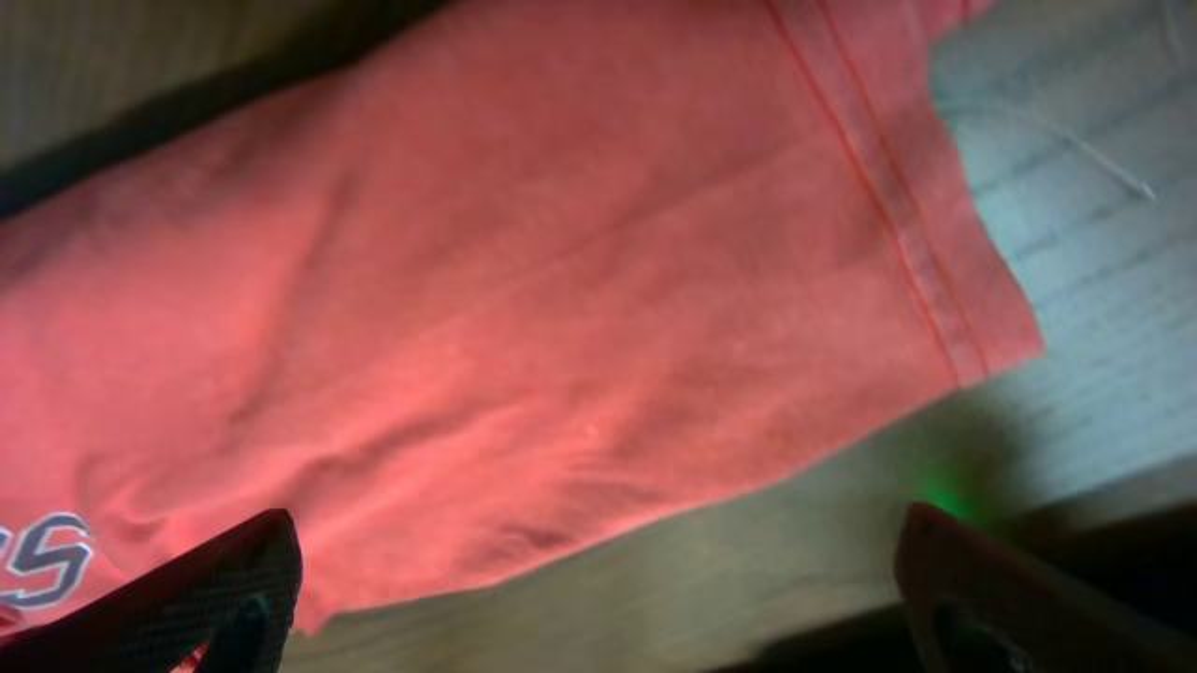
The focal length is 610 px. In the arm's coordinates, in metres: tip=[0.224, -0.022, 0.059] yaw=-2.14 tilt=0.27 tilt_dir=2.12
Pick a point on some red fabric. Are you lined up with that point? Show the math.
Red fabric: pixel (517, 290)
Spot straight below the gripper: (625, 321)
Error right in the image ≈ -0.025 m
Error up in the image ≈ 0.006 m
Image right, in the arm's axes = (cos(yaw), sin(yaw)) = (cos(-2.14), sin(-2.14)) = (-0.539, -0.842)
Image up, in the arm's axes = (-sin(yaw), cos(yaw)) = (0.842, -0.539)
Move = error right × image right + error up × image up = -0.025 × (-0.539, -0.842) + 0.006 × (0.842, -0.539) = (0.019, 0.018) m
Goal = tip + move = (0.224, -0.022) + (0.019, 0.018) = (0.243, -0.004) m
Distance to move = √(0.019² + 0.018²) = 0.026 m
Lined up (within 0.02 m)? 0.026 ≥ 0.02, so no
